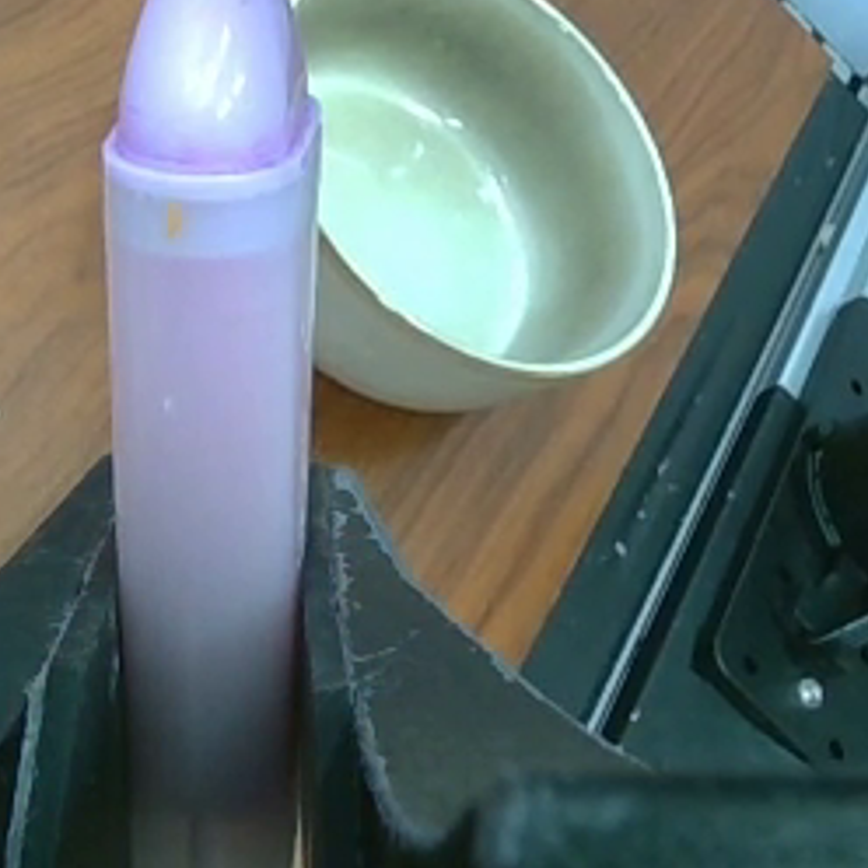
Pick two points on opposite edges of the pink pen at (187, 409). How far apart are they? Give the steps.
Actual size ≈ 1.5 cm
Edges: (113, 409), (309, 409)
Size in pixels = 309 − 113 = 196 px
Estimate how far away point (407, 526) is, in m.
0.400
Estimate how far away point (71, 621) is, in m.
0.099
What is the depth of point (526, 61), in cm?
44.8
